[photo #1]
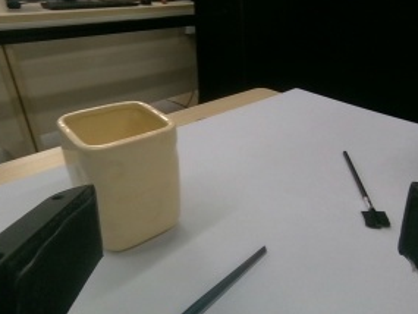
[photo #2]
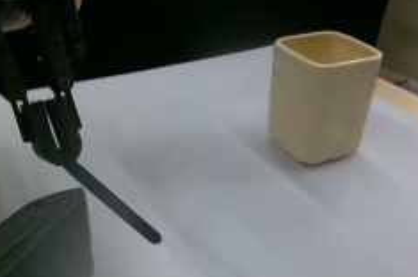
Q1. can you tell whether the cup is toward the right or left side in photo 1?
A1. left

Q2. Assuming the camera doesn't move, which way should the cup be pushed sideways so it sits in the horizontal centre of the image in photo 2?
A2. left

